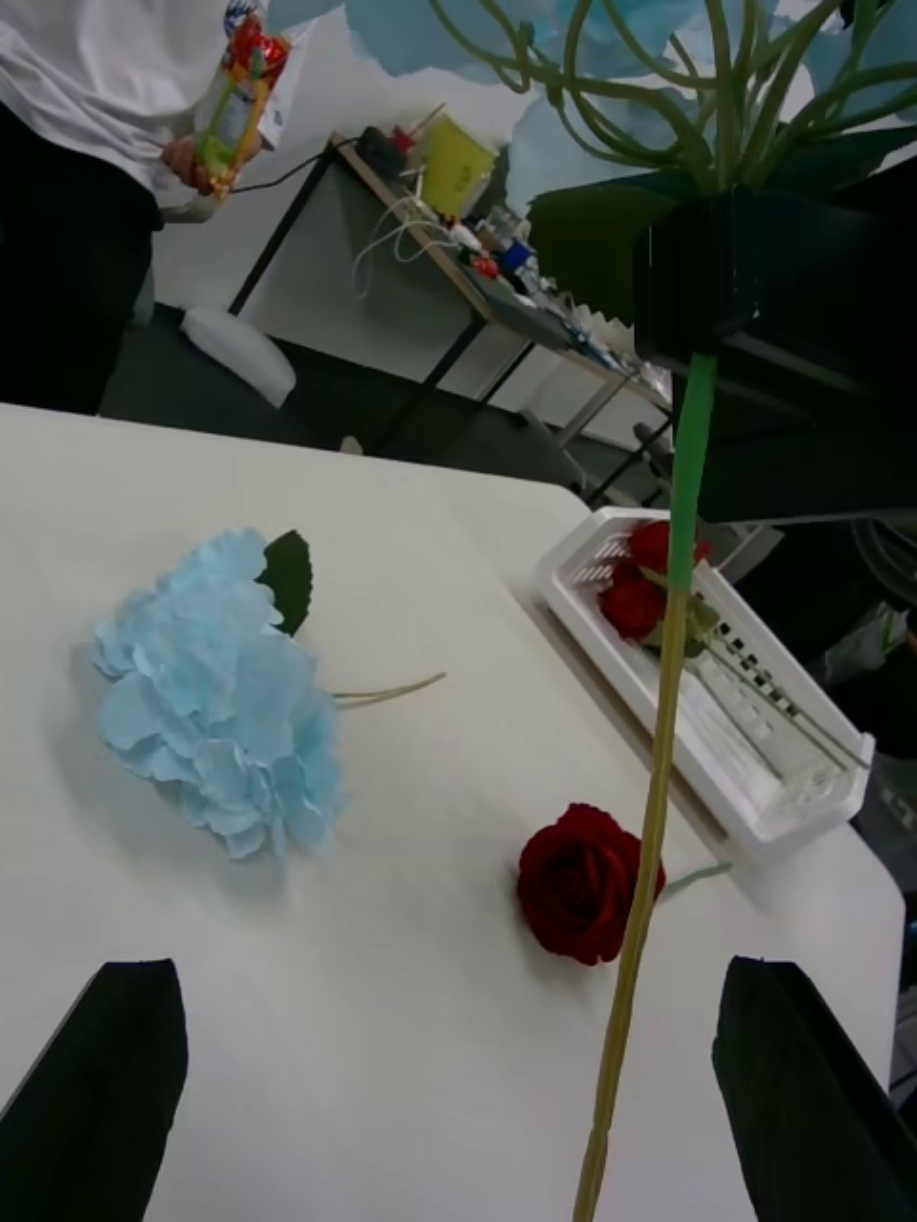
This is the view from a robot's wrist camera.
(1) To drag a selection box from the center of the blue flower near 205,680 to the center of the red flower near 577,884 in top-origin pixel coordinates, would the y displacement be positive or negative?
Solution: Positive
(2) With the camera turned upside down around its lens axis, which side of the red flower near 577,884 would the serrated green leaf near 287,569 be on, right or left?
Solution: Right
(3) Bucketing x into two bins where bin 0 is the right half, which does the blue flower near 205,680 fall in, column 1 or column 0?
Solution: Column 1
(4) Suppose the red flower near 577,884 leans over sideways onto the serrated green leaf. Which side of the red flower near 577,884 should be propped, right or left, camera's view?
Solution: Left
